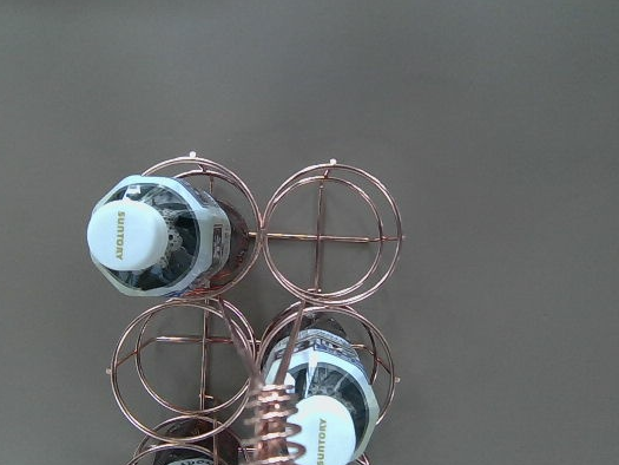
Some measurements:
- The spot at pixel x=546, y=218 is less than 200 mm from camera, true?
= No
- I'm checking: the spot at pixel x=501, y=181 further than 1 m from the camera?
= No
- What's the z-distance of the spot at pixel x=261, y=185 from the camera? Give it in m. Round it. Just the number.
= 0.45
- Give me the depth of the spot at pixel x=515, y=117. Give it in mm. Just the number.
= 460
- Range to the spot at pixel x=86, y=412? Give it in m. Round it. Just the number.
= 0.44
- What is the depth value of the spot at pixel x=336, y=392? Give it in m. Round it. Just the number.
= 0.26
